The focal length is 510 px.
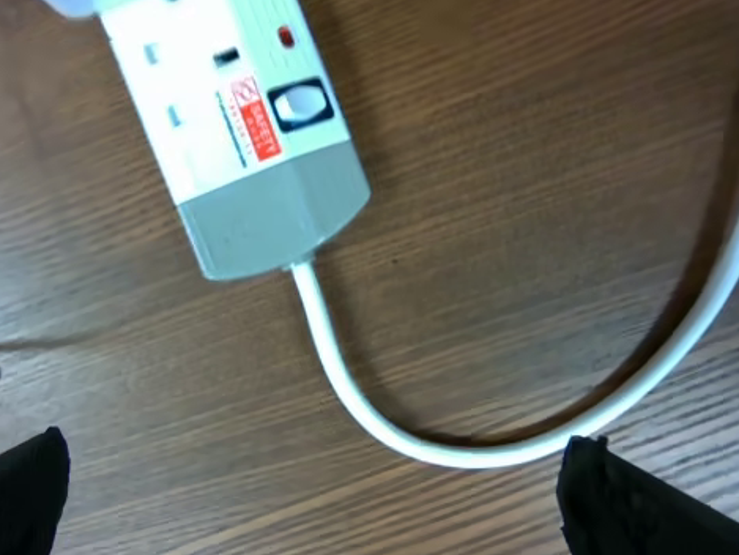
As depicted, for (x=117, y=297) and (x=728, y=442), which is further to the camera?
(x=728, y=442)

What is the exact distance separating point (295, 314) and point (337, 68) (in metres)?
0.095

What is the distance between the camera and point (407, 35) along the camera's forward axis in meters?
0.193

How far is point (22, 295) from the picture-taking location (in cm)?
18.9

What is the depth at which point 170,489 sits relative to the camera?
198mm

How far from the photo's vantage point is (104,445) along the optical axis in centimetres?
19.5

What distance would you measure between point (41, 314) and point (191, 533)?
107 millimetres

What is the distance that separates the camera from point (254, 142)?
16.7cm

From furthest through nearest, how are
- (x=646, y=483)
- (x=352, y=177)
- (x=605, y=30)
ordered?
(x=605, y=30) > (x=352, y=177) > (x=646, y=483)

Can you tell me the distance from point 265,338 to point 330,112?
3.45 inches

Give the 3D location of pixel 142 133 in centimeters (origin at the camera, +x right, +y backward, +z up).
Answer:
(-8.8, -18.9, 5.6)

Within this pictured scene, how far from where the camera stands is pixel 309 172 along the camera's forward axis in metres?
0.171

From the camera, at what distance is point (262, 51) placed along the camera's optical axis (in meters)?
0.167

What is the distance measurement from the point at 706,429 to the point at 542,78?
15.0 cm

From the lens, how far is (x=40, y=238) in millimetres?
188

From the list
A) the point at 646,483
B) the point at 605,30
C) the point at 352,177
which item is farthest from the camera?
the point at 605,30

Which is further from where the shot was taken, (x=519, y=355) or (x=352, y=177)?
(x=519, y=355)

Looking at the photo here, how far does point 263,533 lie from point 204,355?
0.076 metres

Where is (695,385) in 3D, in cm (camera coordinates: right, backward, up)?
(12.5, -21.0, -4.2)

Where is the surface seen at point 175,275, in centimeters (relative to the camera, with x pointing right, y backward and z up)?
(-7.6, -19.3, 0.1)

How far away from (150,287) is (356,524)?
0.410 feet

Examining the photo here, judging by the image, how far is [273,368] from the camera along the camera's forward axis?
198 mm
